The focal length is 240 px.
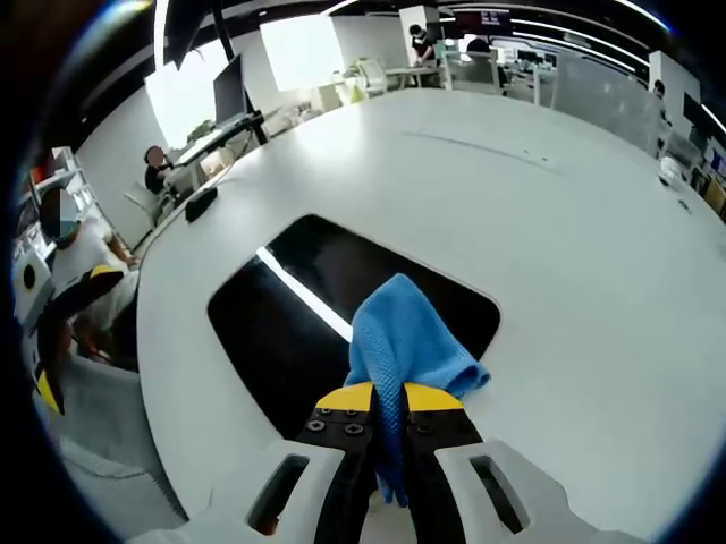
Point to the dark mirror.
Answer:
(272,317)

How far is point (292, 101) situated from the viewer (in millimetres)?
3500

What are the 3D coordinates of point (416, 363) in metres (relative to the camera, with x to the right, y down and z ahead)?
(0.019, 0.044, 0.116)

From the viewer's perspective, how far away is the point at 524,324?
0.14 meters

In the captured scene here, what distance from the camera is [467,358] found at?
0.361 feet

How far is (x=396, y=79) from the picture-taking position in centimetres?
272.3

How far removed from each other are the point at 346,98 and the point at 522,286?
15.226 feet

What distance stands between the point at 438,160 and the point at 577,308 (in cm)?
25.5

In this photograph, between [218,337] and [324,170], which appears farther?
[324,170]

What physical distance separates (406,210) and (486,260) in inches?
3.81

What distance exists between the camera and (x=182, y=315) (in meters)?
0.20

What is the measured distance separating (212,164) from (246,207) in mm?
4113

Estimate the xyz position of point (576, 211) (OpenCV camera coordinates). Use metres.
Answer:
(0.224, -0.076, 0.196)

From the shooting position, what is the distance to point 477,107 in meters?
0.50

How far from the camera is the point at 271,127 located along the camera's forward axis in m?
3.60

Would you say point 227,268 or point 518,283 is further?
point 227,268

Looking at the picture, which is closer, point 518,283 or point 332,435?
point 332,435

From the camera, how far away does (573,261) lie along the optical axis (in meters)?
0.16

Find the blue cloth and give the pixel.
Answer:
[406,338]
